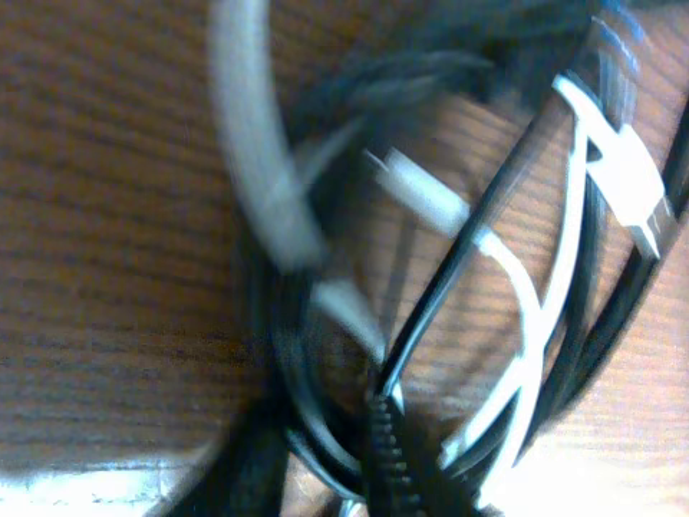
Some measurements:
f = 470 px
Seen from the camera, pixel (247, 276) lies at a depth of 3.4 in.
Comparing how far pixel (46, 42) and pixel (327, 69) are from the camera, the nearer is pixel (46, 42).
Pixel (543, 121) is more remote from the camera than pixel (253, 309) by 1.0 in.
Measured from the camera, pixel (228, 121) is 3.0 in away.
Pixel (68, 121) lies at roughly 2.6 in from the camera.
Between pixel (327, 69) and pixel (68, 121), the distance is 1.7 in.
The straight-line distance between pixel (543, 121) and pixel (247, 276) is 3.2 in.
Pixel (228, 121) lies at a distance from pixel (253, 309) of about 1.4 in.
